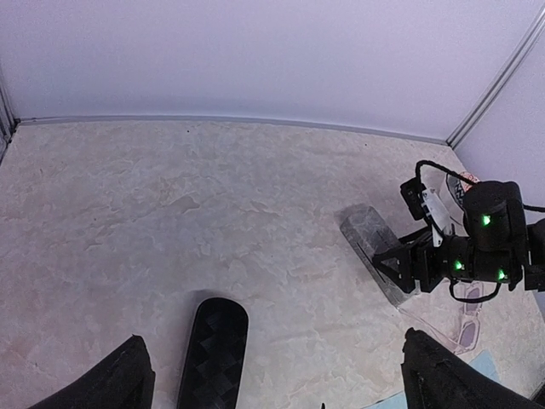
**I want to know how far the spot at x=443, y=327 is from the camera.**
421 millimeters

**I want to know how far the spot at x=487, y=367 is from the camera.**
390 millimeters

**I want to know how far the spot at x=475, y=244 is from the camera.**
299 millimeters

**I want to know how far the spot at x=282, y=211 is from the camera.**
471 millimeters

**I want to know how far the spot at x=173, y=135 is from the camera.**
503 millimeters

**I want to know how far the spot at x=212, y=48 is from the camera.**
469 millimeters

